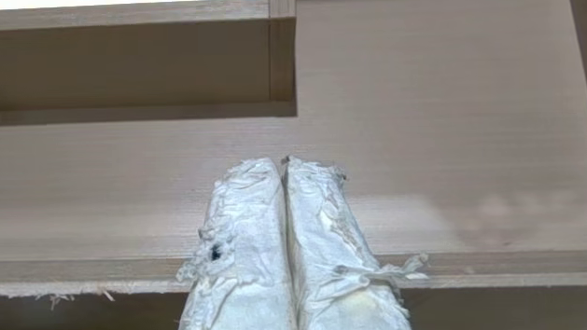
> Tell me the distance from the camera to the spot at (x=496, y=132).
Close to 20.6 inches.
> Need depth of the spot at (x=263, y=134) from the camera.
About 20.3 inches from the camera.
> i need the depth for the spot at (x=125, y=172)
About 19.6 inches from the camera.
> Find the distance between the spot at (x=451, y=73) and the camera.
About 21.4 inches.
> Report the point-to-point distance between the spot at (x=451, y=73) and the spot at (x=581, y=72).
Best guess: 4.3 inches.
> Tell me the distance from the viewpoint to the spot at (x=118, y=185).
Roughly 19.4 inches.
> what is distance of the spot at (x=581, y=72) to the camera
The camera is 21.6 inches from the spot at (x=581, y=72).
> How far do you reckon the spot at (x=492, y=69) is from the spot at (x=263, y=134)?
8.1 inches or so.
